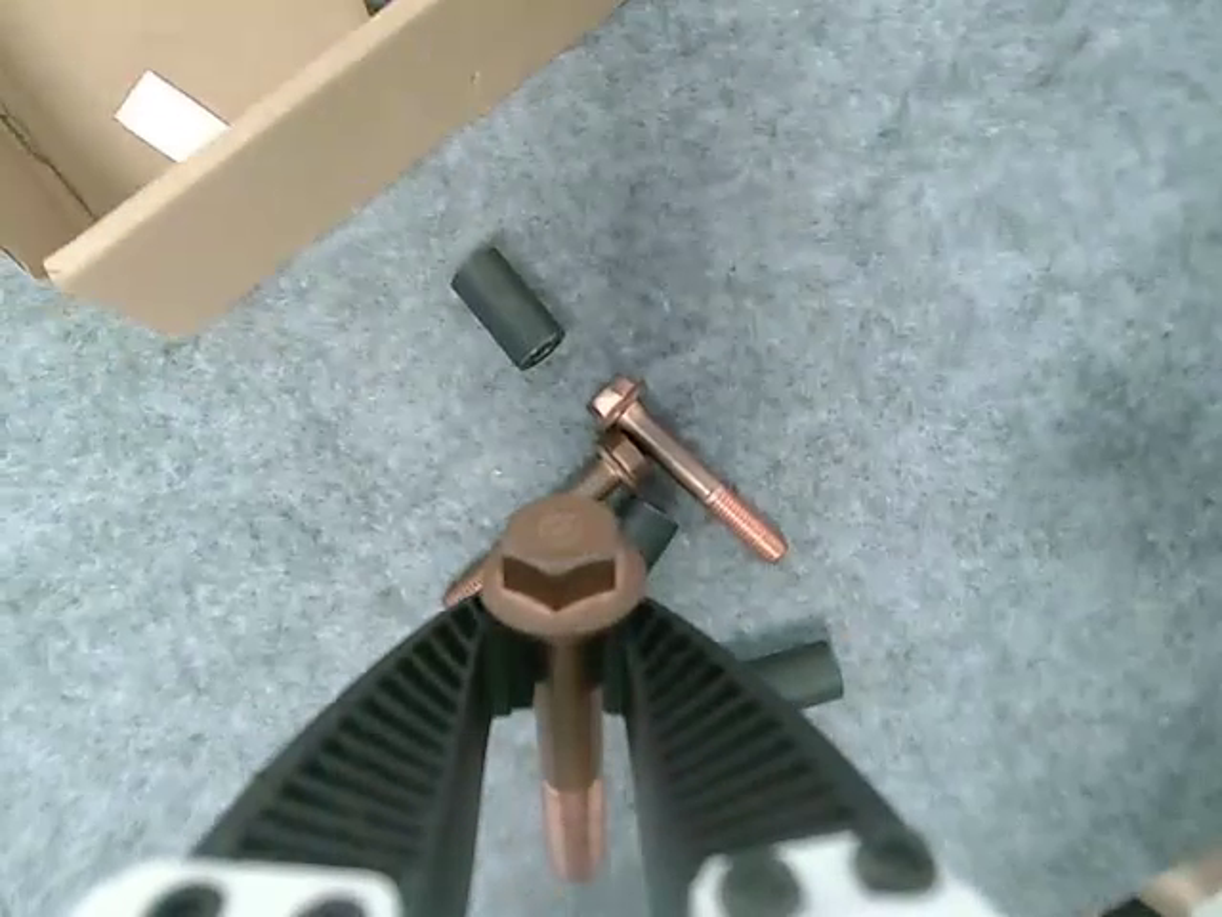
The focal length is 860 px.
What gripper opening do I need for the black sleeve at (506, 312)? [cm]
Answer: The black sleeve at (506, 312): about 1.8 cm.
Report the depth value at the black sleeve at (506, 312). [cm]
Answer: Roughly 25.3 cm.
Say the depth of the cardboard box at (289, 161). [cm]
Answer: That's 21.8 cm.
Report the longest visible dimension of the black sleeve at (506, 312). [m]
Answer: close to 0.037 m
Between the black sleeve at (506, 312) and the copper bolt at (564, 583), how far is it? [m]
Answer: Somewhere around 0.145 m.
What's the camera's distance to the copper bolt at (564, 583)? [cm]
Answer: I'd estimate 12.3 cm.
